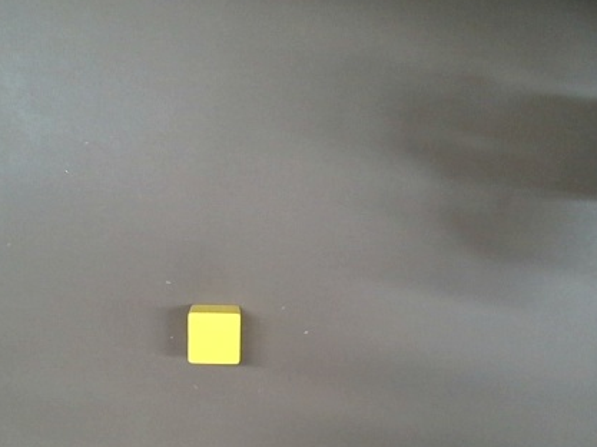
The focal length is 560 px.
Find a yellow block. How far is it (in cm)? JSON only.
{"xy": [212, 335], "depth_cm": 52.6}
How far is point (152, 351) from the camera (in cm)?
58.1
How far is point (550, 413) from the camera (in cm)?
58.7
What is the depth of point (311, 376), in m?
0.584
